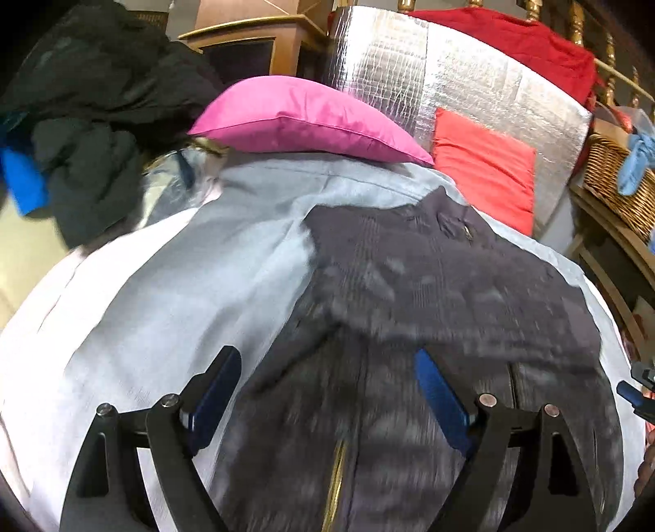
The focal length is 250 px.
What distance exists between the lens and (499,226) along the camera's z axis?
19.60 inches

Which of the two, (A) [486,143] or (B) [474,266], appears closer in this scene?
(B) [474,266]

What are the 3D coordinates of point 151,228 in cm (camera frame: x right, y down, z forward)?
(-26.5, -8.3, 30.8)

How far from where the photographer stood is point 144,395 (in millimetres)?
150

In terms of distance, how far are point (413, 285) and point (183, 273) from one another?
0.858 feet

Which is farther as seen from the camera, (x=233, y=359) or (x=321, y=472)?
(x=321, y=472)

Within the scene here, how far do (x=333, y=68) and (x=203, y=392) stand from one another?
92.7 centimetres

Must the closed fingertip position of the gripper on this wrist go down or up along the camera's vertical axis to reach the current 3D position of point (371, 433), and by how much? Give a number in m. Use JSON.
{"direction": "down", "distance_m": 0.070}

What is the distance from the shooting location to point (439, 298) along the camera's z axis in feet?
0.857

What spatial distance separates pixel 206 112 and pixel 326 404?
14.82 inches

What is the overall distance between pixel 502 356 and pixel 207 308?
0.999 ft

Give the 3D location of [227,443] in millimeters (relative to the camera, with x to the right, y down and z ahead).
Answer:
(-67, 109, 137)

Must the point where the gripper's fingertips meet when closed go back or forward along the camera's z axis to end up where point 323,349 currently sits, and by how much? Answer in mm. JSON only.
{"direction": "forward", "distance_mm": 62}

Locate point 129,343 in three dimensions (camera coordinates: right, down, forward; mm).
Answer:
(-188, 57, 181)

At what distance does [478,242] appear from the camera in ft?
1.212

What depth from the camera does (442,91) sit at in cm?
58.2

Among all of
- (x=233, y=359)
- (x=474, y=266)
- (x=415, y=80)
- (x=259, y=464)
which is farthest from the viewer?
(x=415, y=80)

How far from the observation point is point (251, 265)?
0.274 meters

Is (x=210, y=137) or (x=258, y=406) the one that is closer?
(x=258, y=406)

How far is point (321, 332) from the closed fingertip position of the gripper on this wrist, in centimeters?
7.1

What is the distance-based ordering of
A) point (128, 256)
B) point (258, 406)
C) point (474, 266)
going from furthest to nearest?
point (474, 266), point (128, 256), point (258, 406)

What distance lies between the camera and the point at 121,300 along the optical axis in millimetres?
215

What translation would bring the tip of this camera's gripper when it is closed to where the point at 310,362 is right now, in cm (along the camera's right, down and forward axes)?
(-1.2, 2.4, 5.0)

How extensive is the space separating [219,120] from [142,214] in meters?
0.178

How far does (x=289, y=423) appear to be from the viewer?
0.147m

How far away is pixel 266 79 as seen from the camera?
0.284 m

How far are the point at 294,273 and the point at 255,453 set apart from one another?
0.185m
